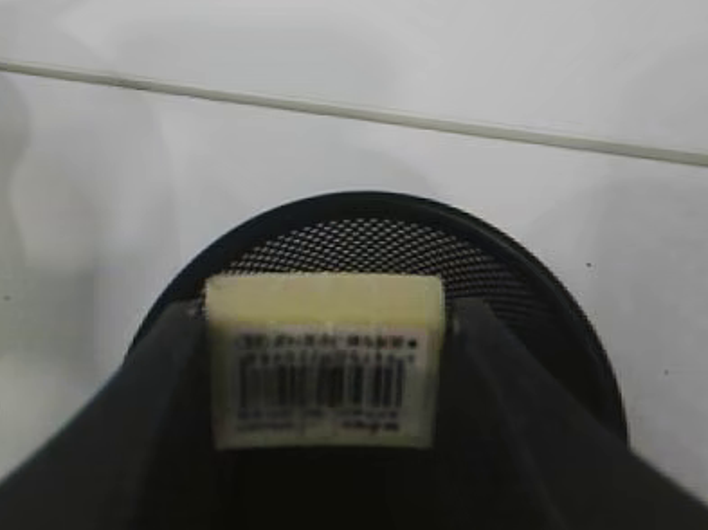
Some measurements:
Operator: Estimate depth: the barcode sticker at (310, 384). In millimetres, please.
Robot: 114 millimetres
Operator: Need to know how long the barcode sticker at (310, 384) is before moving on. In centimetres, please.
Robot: 2.8 centimetres
